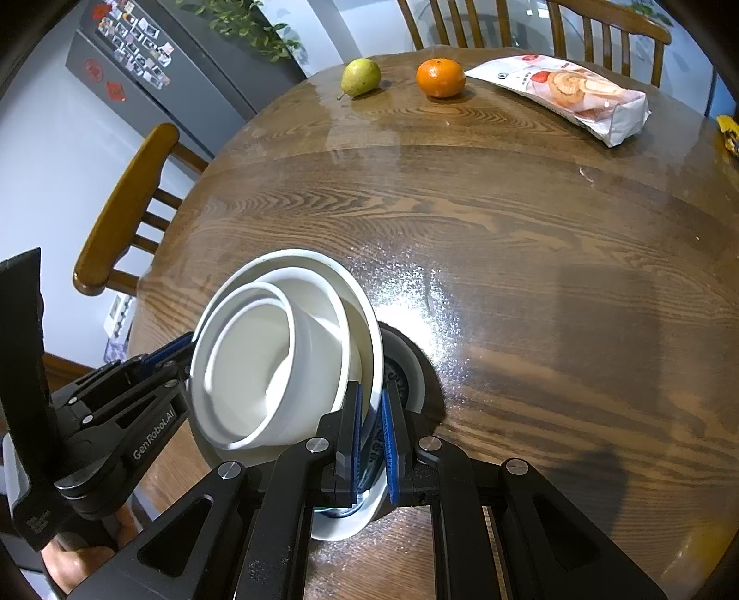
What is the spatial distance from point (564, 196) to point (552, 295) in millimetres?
95

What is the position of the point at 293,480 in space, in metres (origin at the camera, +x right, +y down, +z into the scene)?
(-0.018, 0.041, 0.062)

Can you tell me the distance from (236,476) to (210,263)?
31.0 centimetres

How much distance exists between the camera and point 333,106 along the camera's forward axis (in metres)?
0.345

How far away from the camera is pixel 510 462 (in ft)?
0.220

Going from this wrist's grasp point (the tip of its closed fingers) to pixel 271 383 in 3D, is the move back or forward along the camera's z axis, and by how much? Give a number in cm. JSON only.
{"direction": "forward", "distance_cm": 3.9}

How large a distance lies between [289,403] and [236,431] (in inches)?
2.24

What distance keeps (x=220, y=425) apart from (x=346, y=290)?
99mm

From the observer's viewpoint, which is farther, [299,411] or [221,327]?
[221,327]

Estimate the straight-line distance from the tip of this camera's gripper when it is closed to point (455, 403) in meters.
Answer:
0.067

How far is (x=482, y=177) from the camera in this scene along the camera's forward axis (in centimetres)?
21.2

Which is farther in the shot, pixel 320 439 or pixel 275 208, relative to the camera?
pixel 275 208

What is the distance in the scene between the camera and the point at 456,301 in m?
0.187

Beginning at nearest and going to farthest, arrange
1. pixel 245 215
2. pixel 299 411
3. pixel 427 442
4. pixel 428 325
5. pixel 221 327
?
pixel 427 442
pixel 299 411
pixel 221 327
pixel 428 325
pixel 245 215

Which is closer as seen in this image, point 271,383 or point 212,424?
point 212,424

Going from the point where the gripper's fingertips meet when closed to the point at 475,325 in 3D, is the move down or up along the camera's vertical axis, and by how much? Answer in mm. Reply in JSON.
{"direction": "up", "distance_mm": 31}

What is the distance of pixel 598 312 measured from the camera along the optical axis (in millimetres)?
146

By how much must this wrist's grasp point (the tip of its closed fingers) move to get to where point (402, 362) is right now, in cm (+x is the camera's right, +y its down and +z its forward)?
(2.1, -0.8, 4.8)

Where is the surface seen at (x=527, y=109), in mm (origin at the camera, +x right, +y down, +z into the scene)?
(182, -236, 221)

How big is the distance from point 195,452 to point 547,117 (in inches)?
20.23

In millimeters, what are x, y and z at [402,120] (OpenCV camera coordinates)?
(41, -231, 276)

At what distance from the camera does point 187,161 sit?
507mm

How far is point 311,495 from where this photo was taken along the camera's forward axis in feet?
0.205

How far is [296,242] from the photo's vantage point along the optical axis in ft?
0.857

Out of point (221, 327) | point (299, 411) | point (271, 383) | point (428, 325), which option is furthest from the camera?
point (428, 325)

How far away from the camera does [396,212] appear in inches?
9.07

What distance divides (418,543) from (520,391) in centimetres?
11.8
